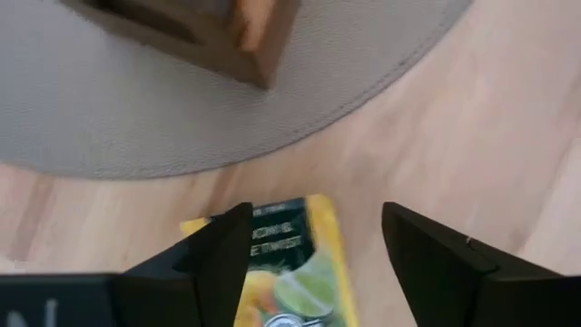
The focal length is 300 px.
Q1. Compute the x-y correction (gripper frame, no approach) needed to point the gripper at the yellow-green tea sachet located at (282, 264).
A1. left by 1.4 centimetres, down by 2.7 centimetres

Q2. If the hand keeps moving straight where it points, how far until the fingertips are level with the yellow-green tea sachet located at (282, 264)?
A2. around 0.6 centimetres

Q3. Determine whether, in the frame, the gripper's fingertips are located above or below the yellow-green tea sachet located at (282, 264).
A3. above

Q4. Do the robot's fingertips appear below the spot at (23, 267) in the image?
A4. no

